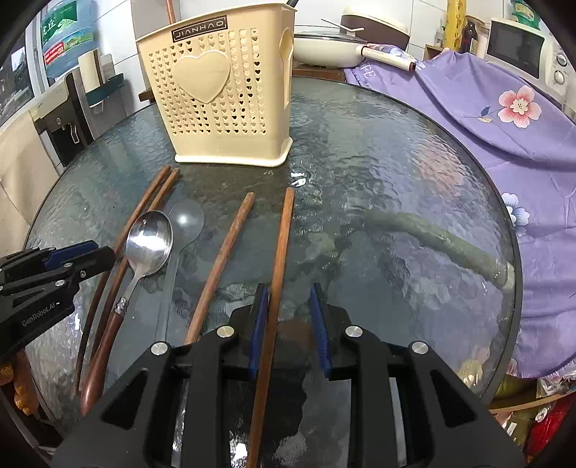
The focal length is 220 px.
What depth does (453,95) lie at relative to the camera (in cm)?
45.3

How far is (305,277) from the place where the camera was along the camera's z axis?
0.144 m

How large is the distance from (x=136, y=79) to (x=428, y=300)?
1.148 m

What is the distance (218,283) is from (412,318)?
132 millimetres

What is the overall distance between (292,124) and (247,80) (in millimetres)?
143

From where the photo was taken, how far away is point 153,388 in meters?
0.043

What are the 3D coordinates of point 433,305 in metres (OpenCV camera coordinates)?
(0.103, 0.051, 0.126)

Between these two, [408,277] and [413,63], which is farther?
[413,63]

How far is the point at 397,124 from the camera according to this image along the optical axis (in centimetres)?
30.4

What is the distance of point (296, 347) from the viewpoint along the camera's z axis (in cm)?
11.5

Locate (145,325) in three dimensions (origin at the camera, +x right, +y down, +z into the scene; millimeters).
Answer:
(-97, 63, 119)

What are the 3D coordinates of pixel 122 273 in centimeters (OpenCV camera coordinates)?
(-13.1, 3.3, 13.8)

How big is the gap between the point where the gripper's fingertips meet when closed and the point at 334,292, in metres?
0.030

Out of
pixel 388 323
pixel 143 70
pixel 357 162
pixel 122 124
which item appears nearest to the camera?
pixel 388 323

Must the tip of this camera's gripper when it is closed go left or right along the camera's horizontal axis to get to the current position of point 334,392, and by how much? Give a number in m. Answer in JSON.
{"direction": "right", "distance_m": 0.025}

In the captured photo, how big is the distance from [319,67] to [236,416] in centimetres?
86.5

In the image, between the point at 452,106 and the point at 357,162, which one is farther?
the point at 452,106

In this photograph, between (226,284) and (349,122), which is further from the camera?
(349,122)

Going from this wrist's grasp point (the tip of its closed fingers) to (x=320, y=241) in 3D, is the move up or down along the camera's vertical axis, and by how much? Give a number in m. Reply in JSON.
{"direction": "up", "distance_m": 0.030}

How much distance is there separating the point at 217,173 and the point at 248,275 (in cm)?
12.3

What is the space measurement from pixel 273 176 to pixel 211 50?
5.26 inches

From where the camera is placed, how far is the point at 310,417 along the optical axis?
0.290ft

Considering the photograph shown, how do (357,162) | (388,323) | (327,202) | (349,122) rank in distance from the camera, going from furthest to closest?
(349,122), (357,162), (327,202), (388,323)

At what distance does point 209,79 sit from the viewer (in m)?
0.147

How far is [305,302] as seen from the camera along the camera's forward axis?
0.133 m

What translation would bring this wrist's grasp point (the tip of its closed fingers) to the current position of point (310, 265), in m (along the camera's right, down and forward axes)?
(0.015, -0.014, 0.020)

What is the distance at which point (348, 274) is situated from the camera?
14.4 cm
